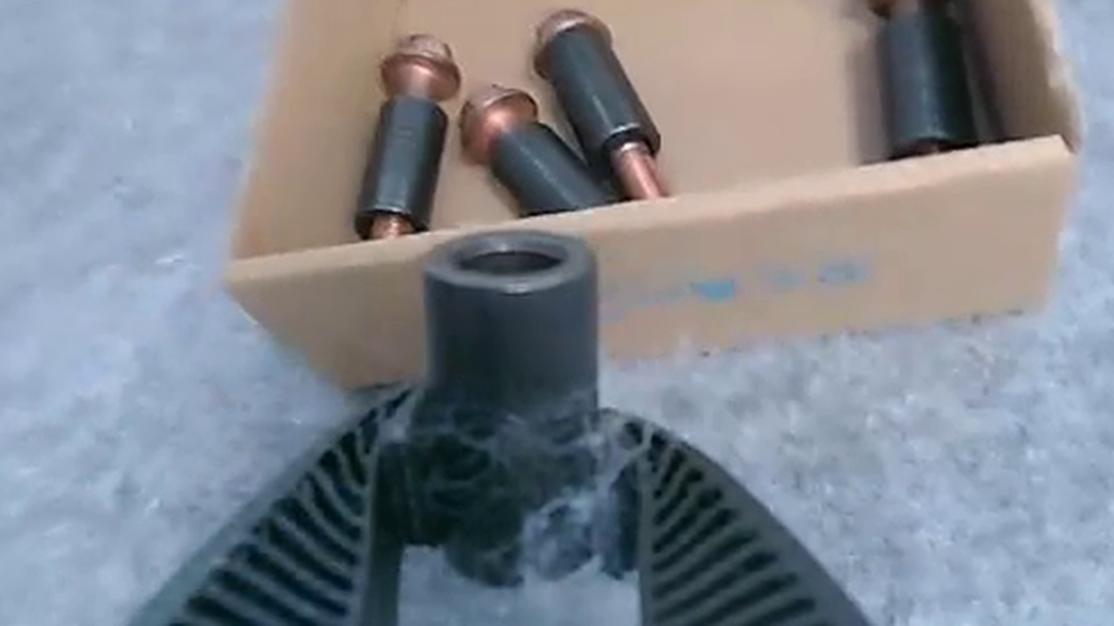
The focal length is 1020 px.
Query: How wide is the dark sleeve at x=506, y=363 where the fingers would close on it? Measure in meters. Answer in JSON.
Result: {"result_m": 0.016}
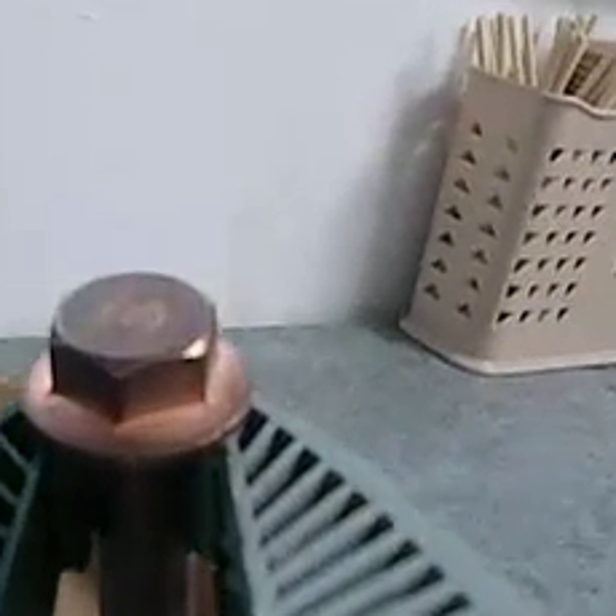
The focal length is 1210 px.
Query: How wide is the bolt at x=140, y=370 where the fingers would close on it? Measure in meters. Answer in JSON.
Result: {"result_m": 0.015}
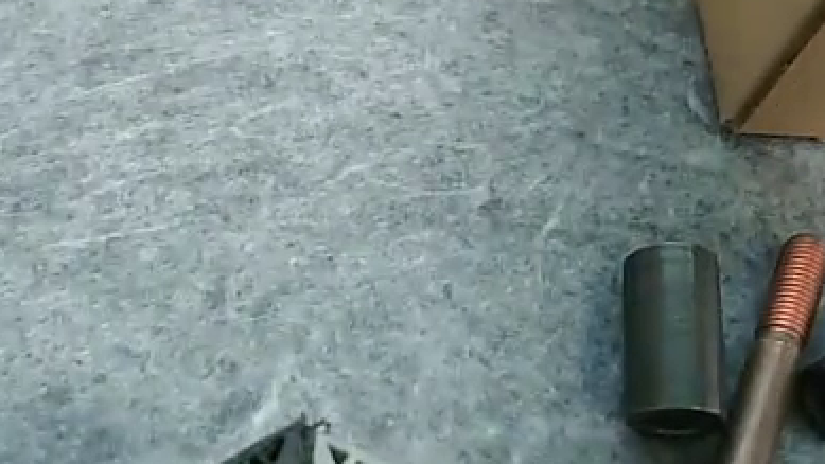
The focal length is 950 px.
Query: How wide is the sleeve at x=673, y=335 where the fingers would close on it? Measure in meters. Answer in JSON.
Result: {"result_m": 0.017}
